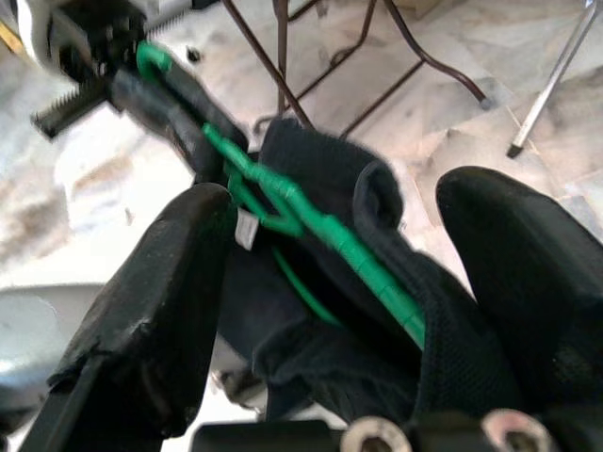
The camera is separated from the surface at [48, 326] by 26.0 cm.
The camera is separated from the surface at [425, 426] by 5.1 cm.
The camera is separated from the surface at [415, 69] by 105.3 cm.
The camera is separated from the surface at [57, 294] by 27.7 cm.
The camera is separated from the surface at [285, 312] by 17.0 cm.
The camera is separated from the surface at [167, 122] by 17.9 cm.
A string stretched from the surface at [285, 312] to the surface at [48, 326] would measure 19.3 cm.
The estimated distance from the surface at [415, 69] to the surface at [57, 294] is 103.5 cm.
